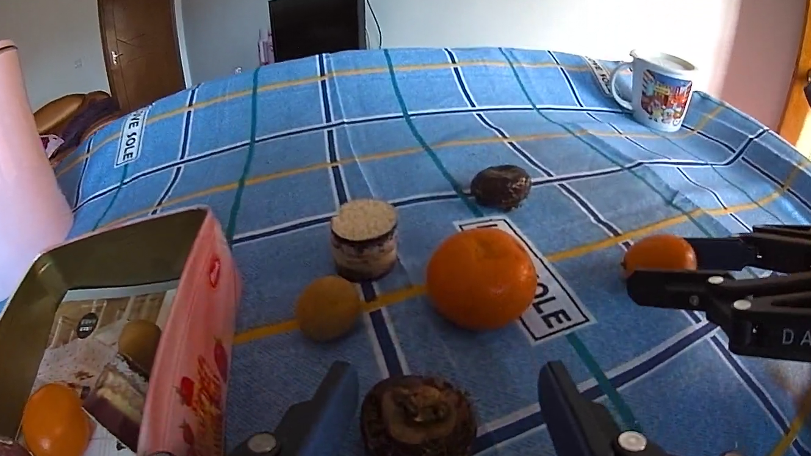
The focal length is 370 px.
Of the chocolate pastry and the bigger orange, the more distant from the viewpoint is the chocolate pastry.
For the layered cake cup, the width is 32 millimetres.
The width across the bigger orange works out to 46 millimetres.
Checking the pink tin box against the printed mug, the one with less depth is the pink tin box.
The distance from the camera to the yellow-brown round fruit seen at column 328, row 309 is 146 millimetres.
